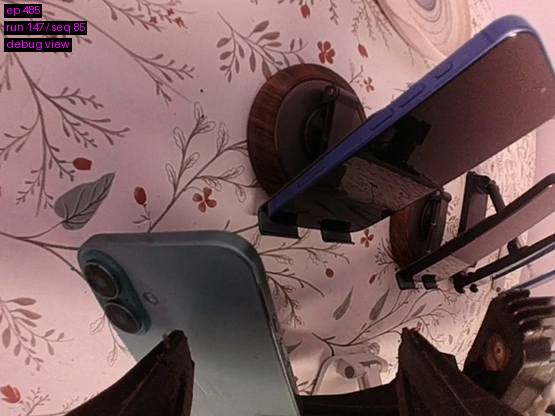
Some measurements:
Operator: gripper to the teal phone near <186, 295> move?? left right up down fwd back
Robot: Left by 1.3 inches, then up by 0.7 inches, then forward by 0.2 inches
